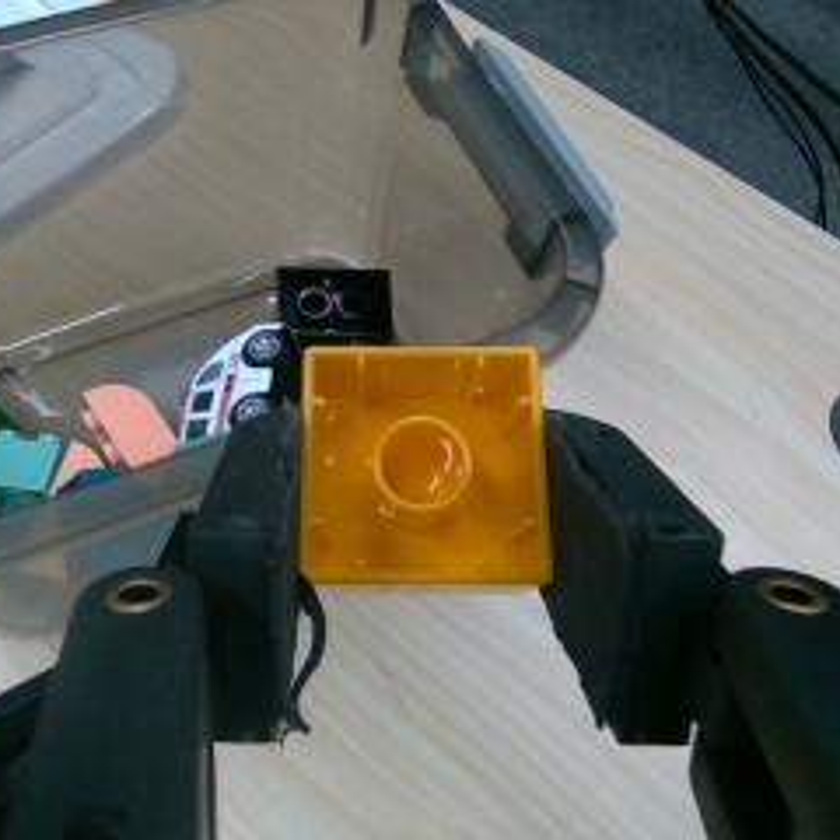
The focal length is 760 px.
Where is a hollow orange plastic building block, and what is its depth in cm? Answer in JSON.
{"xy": [421, 435], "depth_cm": 9.9}
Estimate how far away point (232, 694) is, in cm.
7.6
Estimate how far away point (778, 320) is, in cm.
34.8
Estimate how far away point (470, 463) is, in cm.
10.2
